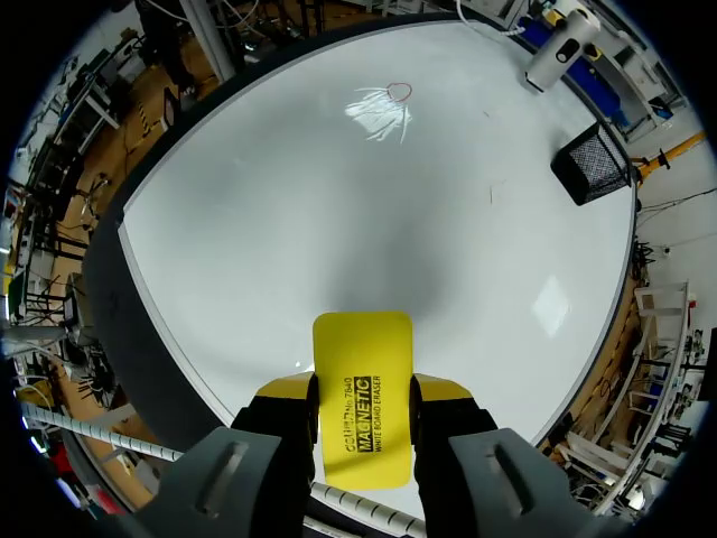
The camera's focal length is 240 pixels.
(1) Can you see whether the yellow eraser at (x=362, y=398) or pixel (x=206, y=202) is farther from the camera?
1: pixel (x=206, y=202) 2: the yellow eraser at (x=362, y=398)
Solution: 1: pixel (x=206, y=202)
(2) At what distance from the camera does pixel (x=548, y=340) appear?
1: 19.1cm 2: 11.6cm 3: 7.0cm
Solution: 1: 19.1cm
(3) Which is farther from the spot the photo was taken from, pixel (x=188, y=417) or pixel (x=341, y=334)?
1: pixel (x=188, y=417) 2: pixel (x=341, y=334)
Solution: 1: pixel (x=188, y=417)
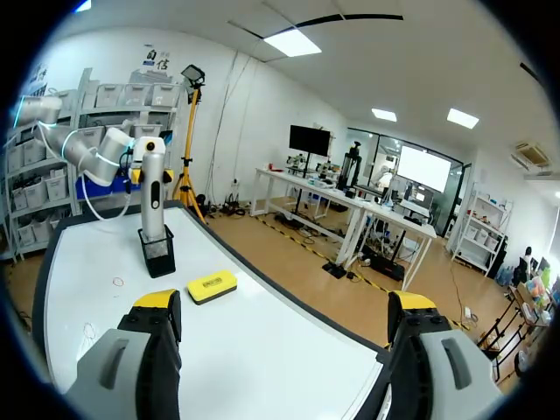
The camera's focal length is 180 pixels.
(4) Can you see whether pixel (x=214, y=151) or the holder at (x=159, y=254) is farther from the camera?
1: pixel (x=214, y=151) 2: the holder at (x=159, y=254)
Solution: 1: pixel (x=214, y=151)
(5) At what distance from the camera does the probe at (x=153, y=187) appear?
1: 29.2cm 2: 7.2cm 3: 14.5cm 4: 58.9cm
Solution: 1: 29.2cm
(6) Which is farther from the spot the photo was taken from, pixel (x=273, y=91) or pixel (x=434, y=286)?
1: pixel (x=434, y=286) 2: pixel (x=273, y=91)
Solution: 2: pixel (x=273, y=91)
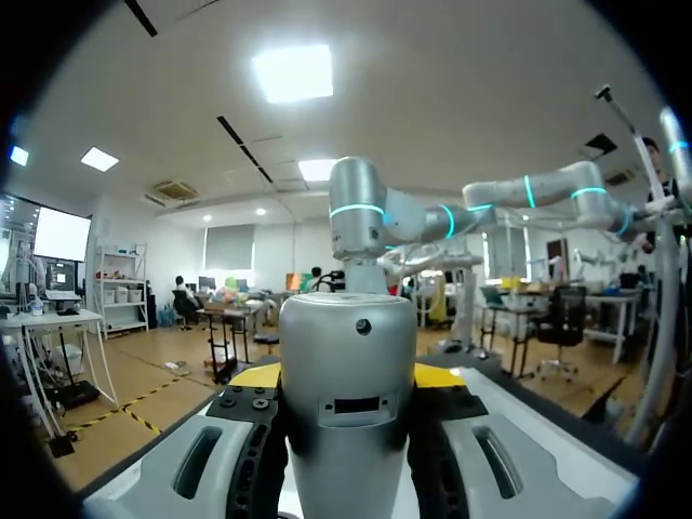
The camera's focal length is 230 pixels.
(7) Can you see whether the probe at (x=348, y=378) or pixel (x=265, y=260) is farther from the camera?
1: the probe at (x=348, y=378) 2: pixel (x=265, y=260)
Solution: 2: pixel (x=265, y=260)
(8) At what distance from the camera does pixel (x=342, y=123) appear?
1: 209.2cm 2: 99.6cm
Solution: 1: 209.2cm
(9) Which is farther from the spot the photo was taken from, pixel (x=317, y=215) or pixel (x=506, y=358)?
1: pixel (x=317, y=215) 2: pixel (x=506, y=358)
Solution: 1: pixel (x=317, y=215)
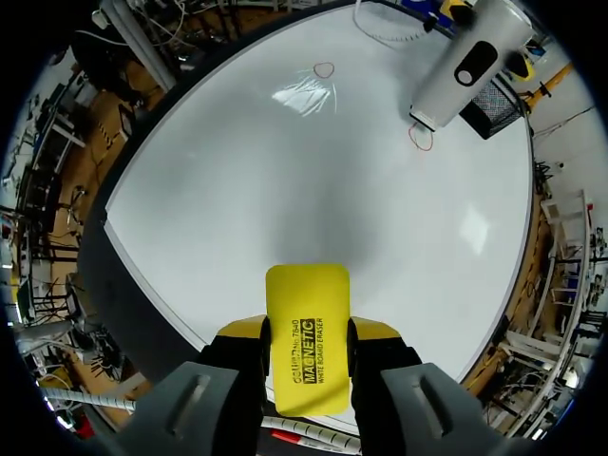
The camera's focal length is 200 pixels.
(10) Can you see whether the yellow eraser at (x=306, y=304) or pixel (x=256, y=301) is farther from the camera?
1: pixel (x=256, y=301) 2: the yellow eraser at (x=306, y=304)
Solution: 1: pixel (x=256, y=301)
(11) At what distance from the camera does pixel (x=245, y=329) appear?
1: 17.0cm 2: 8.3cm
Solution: 2: 8.3cm
